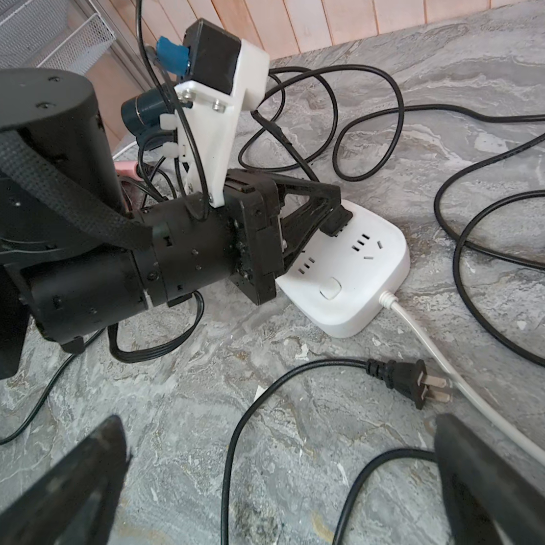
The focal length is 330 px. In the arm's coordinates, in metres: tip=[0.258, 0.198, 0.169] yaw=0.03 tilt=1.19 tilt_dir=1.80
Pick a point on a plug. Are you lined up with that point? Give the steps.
Plug: pixel (407, 378)
Spot straight below the gripper: (394, 487)
Error right in the image ≈ 0.024 m
Error up in the image ≈ 0.052 m
Image right, in the arm's axes = (cos(yaw), sin(yaw)) = (cos(0.03), sin(0.03)) = (1.000, 0.030)
Image up, in the arm's axes = (-sin(yaw), cos(yaw)) = (-0.030, 1.000)
Move = error right · image right + error up · image up = 0.024 · (1.000, 0.030) + 0.052 · (-0.030, 1.000) = (0.022, 0.053) m
Goal = tip + move = (0.258, 0.198) + (0.022, 0.053) = (0.280, 0.251) m
Length of the move = √(0.022² + 0.053²) = 0.057 m
Lined up (within 0.02 m)? 0.057 ≥ 0.02, so no
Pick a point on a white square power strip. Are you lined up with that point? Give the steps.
White square power strip: pixel (352, 266)
Spot straight below the gripper: (394, 487)
Error right in the image ≈ 0.001 m
Error up in the image ≈ 0.136 m
Image right, in the arm's axes = (cos(yaw), sin(yaw)) = (cos(0.03), sin(0.03)) = (1.000, 0.030)
Image up, in the arm's axes = (-sin(yaw), cos(yaw)) = (-0.030, 1.000)
Move = error right · image right + error up · image up = 0.001 · (1.000, 0.030) + 0.136 · (-0.030, 1.000) = (-0.003, 0.136) m
Goal = tip + move = (0.258, 0.198) + (-0.003, 0.136) = (0.255, 0.334) m
Length of the move = √((-0.003)² + 0.136²) = 0.136 m
Lined up (within 0.02 m)? 0.136 ≥ 0.02, so no
